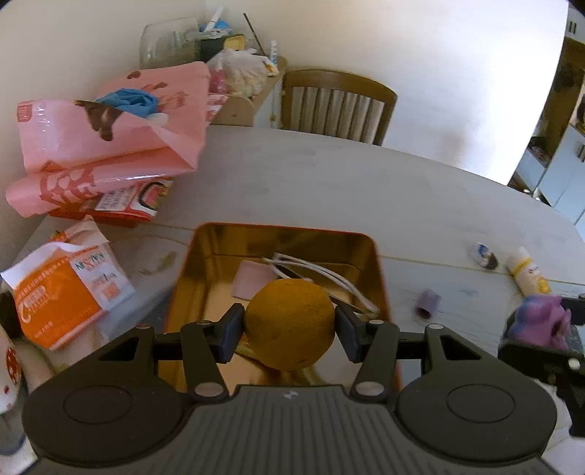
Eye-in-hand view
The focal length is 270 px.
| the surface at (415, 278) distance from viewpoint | 31.9 cm. |
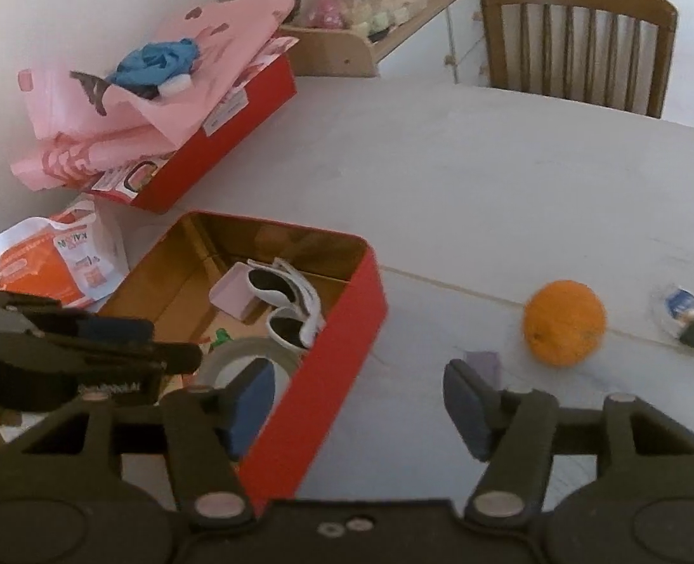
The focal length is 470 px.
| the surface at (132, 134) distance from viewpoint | 37.8 cm. |
